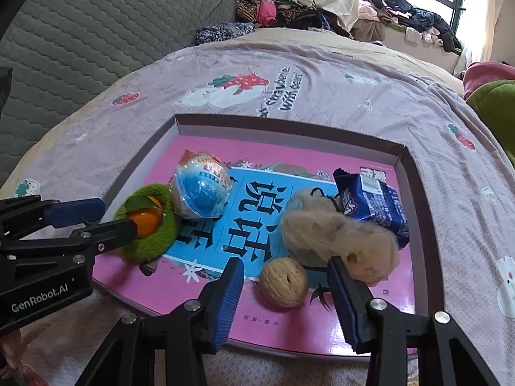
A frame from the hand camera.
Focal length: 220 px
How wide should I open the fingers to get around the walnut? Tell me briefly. 3.3 centimetres, roughly.
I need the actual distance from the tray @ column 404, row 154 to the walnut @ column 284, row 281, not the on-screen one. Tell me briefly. It comes to 20.3 centimetres.
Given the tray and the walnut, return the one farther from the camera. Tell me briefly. Farther: the tray
